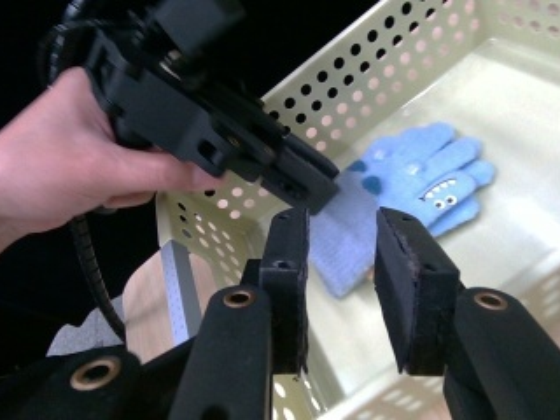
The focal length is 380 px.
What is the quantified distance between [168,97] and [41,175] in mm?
73

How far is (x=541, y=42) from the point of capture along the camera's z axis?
251 millimetres

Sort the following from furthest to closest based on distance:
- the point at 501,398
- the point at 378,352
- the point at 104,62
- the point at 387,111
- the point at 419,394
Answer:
the point at 387,111, the point at 378,352, the point at 104,62, the point at 419,394, the point at 501,398

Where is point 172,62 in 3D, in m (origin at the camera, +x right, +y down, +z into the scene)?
(-0.051, -0.070, 0.183)

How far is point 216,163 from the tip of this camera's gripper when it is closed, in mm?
85

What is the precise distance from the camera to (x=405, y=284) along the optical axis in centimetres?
7.4

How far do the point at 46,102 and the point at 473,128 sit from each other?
10.14 inches

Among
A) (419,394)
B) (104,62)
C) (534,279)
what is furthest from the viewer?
(104,62)

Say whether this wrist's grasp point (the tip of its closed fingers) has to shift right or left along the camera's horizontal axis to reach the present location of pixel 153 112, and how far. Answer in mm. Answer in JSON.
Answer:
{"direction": "left", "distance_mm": 73}

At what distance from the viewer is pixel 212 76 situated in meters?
0.218

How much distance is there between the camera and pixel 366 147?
1.009 ft

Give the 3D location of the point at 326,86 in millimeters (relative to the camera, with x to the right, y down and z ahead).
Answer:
(34, -90, 277)

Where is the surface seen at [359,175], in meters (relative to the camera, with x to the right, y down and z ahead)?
(0.054, -0.023, 0.254)

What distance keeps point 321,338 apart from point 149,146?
152 millimetres

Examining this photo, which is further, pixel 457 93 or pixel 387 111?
pixel 387 111

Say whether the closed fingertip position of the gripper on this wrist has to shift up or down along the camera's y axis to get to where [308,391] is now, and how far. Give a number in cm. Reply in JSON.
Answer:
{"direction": "down", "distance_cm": 9.9}

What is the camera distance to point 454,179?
0.740ft

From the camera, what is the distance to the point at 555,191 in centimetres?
20.4

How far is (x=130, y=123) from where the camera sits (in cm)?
17.9

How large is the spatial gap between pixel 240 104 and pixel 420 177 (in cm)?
12.0

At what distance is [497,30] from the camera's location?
0.282m

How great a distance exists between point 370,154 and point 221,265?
0.132 meters

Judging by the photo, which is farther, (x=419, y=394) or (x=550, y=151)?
(x=550, y=151)

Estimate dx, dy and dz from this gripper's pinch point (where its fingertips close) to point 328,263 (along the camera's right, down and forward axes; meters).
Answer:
(0.013, 0.025, 0.114)

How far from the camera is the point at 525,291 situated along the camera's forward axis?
0.385 feet
